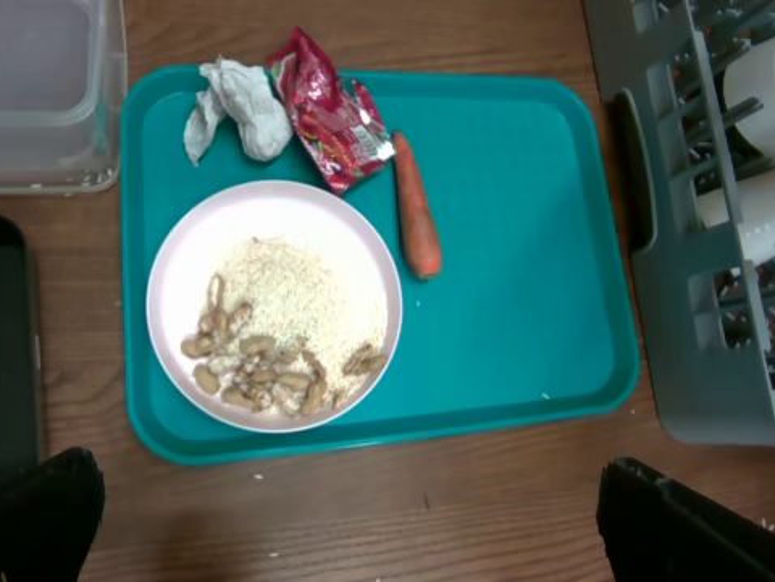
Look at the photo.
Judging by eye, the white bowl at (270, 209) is 40.5 centimeters from the camera.
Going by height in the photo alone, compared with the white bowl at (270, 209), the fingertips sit lower.
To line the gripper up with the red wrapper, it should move 1.4 centimeters left and 1.3 centimeters up.
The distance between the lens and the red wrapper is 42.7 centimeters.
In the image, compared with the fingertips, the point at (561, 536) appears lower.
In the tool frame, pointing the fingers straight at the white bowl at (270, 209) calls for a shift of 6.3 centimeters left and 4.9 centimeters down.
